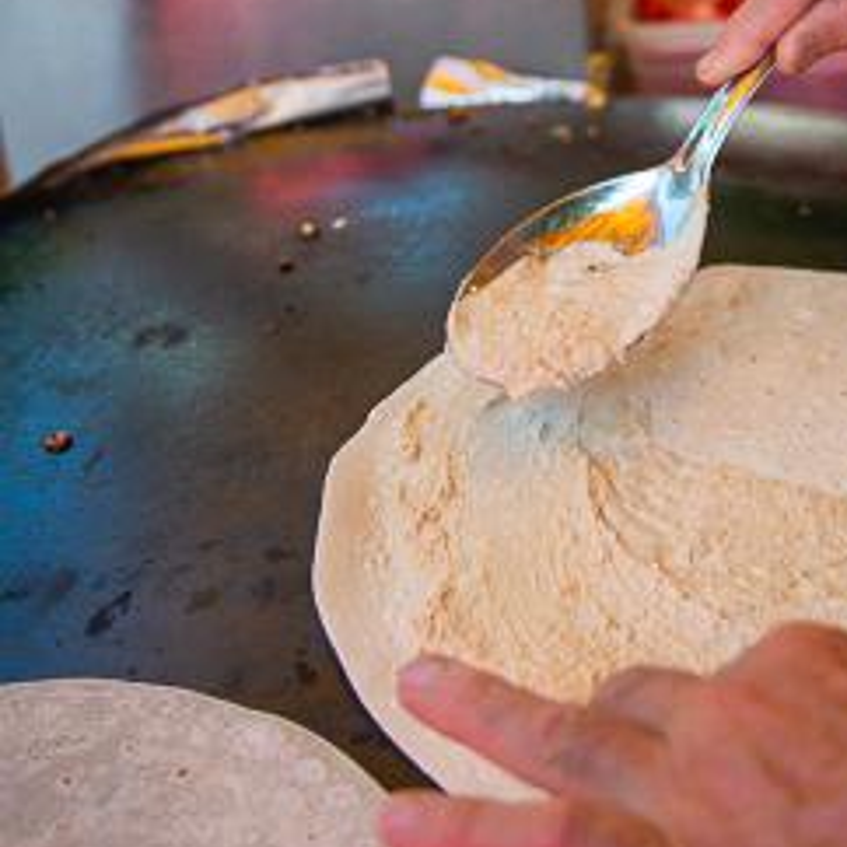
The metal serving utensil at pixel 631,194 is at a depth of 82.6 centimeters.
